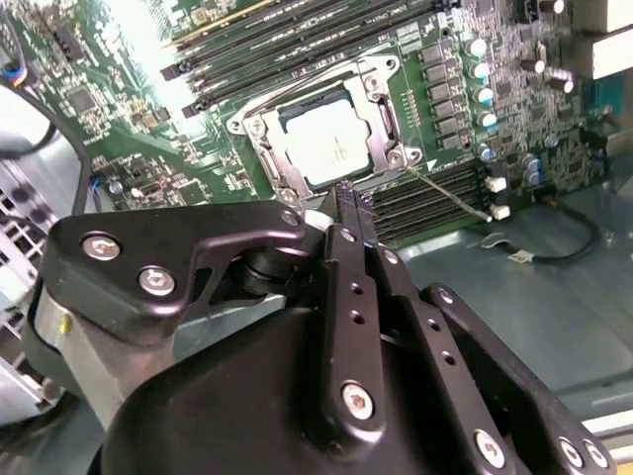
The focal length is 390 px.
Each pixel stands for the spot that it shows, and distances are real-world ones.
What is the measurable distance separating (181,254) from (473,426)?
6.3 centimetres

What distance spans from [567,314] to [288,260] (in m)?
0.158

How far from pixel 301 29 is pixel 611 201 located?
0.190 m

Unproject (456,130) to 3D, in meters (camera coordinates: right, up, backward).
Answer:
(0.084, 0.062, -0.232)

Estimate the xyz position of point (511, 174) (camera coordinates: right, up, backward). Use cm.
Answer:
(12.6, 3.9, -24.9)

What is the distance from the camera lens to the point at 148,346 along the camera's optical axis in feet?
0.232

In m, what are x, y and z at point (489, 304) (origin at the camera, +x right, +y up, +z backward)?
(0.095, -0.037, -0.212)

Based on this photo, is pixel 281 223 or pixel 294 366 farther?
pixel 281 223

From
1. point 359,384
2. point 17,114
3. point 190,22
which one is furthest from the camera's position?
point 17,114

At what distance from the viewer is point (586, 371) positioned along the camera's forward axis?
0.164m

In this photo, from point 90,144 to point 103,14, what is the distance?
0.073 meters

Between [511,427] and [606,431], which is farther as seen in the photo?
[606,431]

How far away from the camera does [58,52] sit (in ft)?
0.679

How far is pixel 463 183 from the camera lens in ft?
0.813

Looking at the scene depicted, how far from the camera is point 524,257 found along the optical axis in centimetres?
22.9

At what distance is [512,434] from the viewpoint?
8.5 cm

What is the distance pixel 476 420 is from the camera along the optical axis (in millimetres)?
68

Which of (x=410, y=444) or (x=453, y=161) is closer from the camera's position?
(x=410, y=444)

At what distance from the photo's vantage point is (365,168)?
239 millimetres

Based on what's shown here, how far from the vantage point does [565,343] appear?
0.583 feet

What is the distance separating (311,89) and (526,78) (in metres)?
0.122

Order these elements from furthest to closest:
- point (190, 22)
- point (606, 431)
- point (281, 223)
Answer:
point (190, 22) > point (606, 431) > point (281, 223)

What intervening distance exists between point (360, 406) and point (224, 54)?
0.645ft
